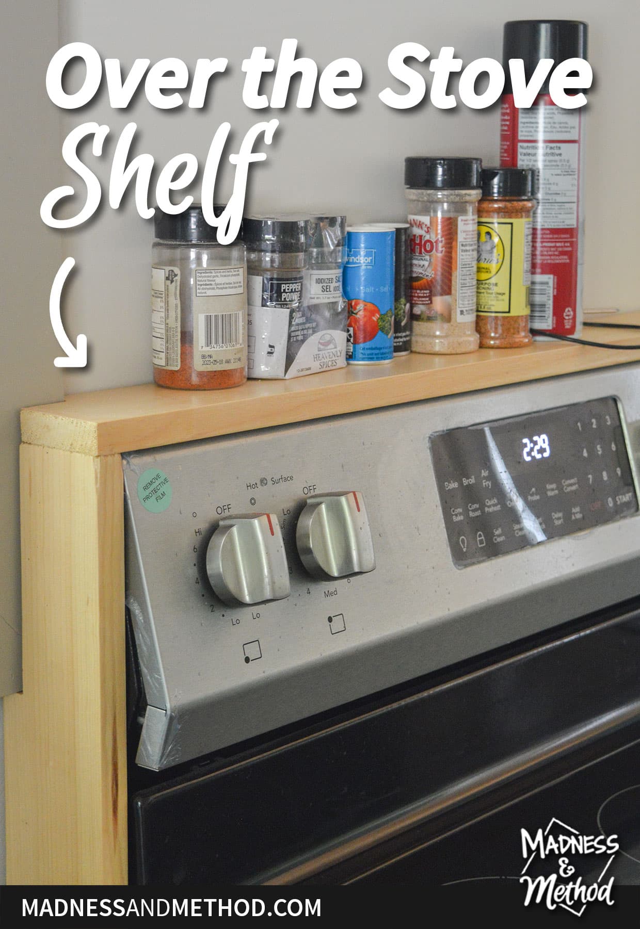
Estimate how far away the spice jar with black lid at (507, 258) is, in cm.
156.1
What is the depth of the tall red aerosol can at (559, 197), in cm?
160.3
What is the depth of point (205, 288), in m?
1.38
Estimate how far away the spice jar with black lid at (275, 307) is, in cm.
141.7
